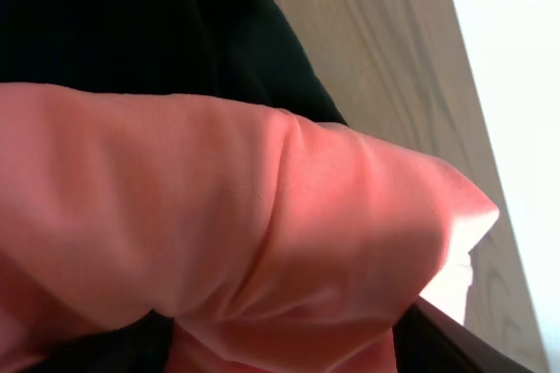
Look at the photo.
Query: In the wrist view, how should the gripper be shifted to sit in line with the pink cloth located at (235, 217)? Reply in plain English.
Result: Relative to where the gripper currently aims, the pink cloth lies 0.4 inches left and 1.1 inches up.
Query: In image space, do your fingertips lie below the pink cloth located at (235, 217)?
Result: Yes.
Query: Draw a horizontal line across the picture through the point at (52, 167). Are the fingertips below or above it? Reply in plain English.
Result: In the picture, the fingertips are below the point at (52, 167).
